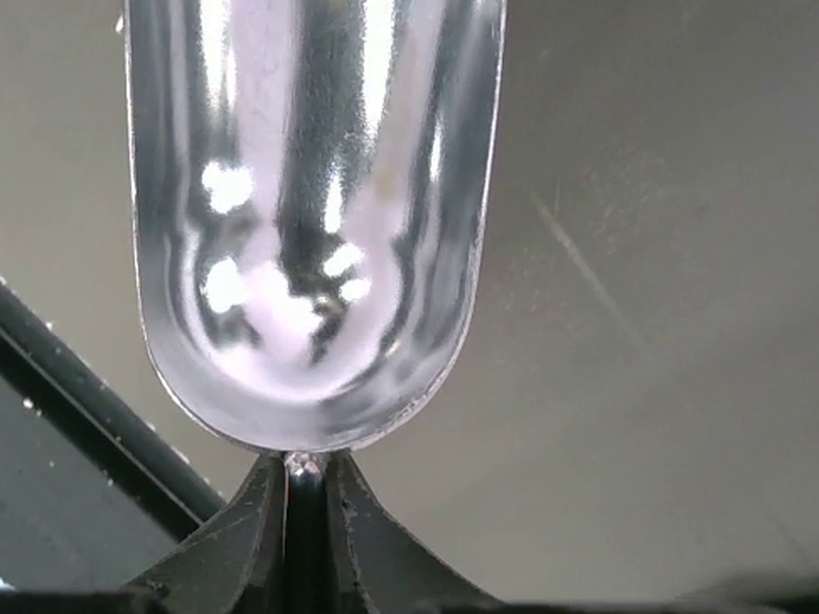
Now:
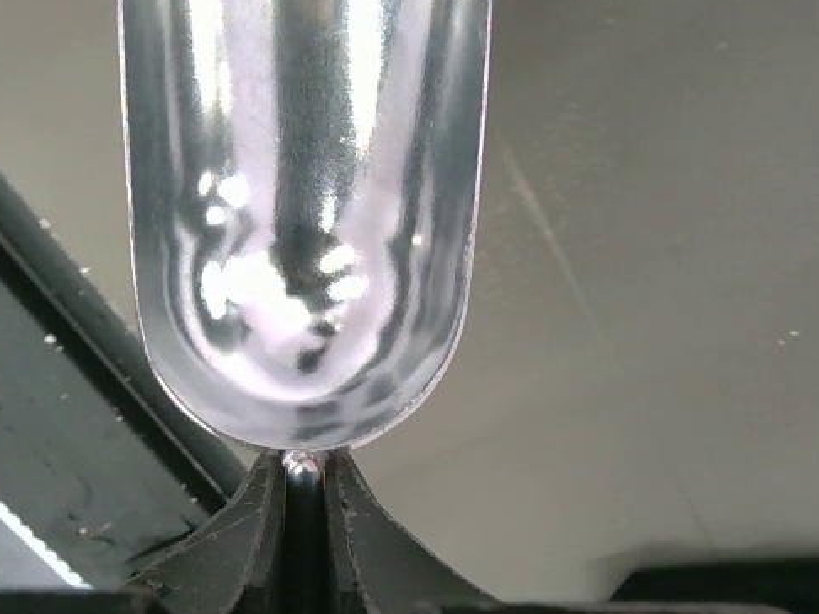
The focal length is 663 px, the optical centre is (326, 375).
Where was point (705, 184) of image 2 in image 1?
[729, 122]
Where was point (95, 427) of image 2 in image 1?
[88, 494]
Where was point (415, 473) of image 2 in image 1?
[438, 514]
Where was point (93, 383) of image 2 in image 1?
[79, 447]
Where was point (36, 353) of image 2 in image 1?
[18, 421]
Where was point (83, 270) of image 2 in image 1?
[49, 325]
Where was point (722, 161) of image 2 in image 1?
[745, 89]
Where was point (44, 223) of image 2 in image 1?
[3, 279]
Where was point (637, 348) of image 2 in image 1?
[678, 336]
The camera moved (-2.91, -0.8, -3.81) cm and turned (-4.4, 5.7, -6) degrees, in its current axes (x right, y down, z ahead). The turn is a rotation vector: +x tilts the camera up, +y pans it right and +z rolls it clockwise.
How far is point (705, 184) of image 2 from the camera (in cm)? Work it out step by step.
Same point in image 1: (729, 122)
Lens distortion: small
Without the rotation = (729, 122) rotated by (4.4, -5.7, 6) degrees = (679, 118)
Parallax in y = 118 − 184 = -66 px
Pixels from centre = 118 − 375 = -257 px
Depth = (focal length × move down − pixels from centre × move ahead) ÷ parallax = (663 × (-0.8) − (-257) × (-3.81)) ÷ (-66) = (-530.4 − 979.17) ÷ (-66) = -1509.57 ÷ (-66) = 22.9 cm
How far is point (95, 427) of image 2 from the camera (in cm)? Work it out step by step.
Same point in image 1: (88, 494)
Lens distortion: small
Without the rotation = (88, 494) rotated by (4.4, -5.7, 6) degrees = (4, 416)
Parallax in x = 4 − 95 = -91 px
Pixels from centre = 4 − 326 = -322 px
Depth = (focal length × move right − pixels from centre × move ahead) ÷ parallax = (663 × (-2.91) − (-322) × (-3.81)) ÷ (-91) = (-1929.33 − 1226.82) ÷ (-91) = -3156.15 ÷ (-91) = 34.7 cm
